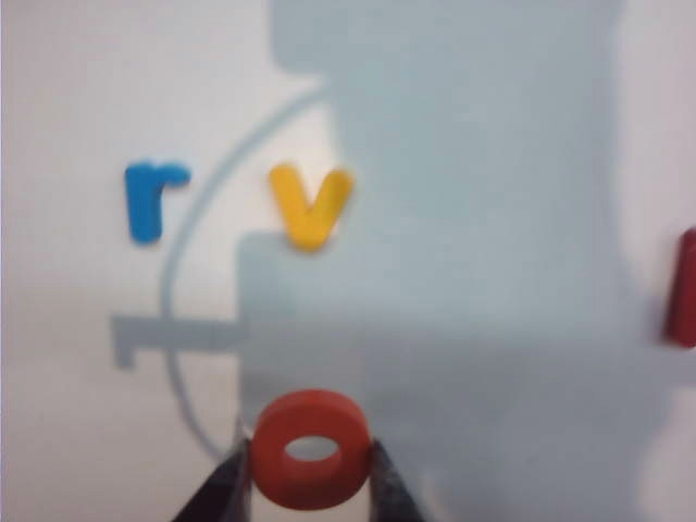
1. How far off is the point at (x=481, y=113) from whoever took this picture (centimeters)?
12.2 centimeters.
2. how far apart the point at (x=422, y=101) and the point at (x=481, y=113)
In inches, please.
0.6 inches.
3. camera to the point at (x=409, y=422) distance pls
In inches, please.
5.7 inches.
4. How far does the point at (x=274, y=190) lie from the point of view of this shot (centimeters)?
13.0 centimeters.
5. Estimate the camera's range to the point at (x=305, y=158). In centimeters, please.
12.9 centimeters.
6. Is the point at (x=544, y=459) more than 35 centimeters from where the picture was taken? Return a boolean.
False
